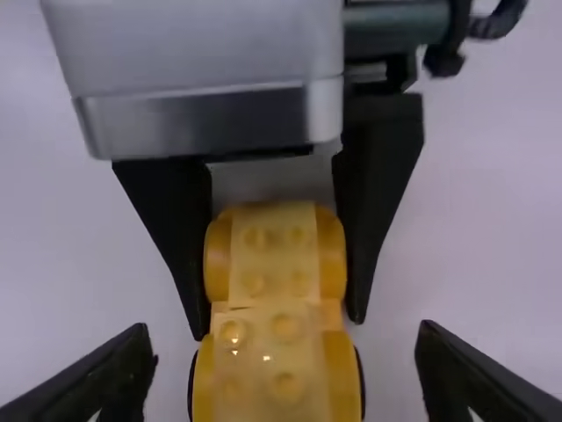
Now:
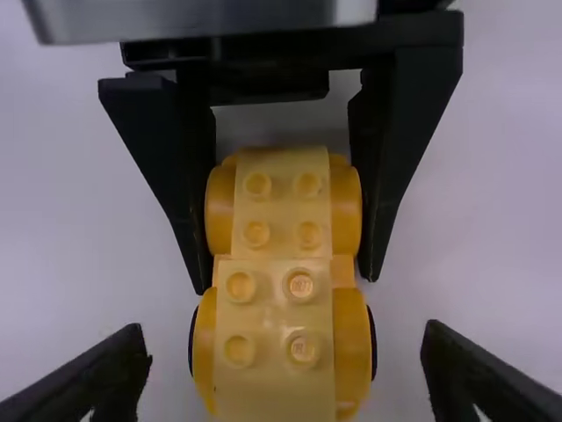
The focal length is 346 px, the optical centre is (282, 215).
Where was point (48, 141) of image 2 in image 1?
[44, 190]
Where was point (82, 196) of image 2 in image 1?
[72, 242]
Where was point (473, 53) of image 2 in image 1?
[432, 116]
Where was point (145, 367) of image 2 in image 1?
on the gripper
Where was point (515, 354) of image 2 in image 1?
hidden
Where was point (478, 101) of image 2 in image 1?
[436, 159]
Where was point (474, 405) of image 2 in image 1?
on the gripper
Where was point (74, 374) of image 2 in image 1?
on the gripper
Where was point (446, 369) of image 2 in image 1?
on the gripper
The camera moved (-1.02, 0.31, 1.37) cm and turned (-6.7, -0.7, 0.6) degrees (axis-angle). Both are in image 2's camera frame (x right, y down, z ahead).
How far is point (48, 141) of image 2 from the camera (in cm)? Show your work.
Same point in image 1: (44, 190)
Lens distortion: small
With the camera's turn undone = (44, 190) rotated by (6.7, 0.7, -0.6) degrees = (46, 152)
Disparity in y = 152 − 141 = 11 px
Pixels from centre = 152 − 215 = -63 px
Depth = (focal length × move down − pixels from centre × move ahead) ÷ disparity = (346 × 0.31 − (-63) × 1.37) ÷ 11 = (107.26 − (-86.31)) ÷ 11 = 193.57 ÷ 11 = 17.6 cm
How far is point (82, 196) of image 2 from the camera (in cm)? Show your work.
Same point in image 1: (72, 242)
Lens distortion: small
With the camera's turn undone = (72, 242) rotated by (6.7, 0.7, -0.6) degrees = (78, 204)
Disparity in y = 204 − 196 = 8 px, too small to triangulate
Depth by eye ≈ 16.1 cm
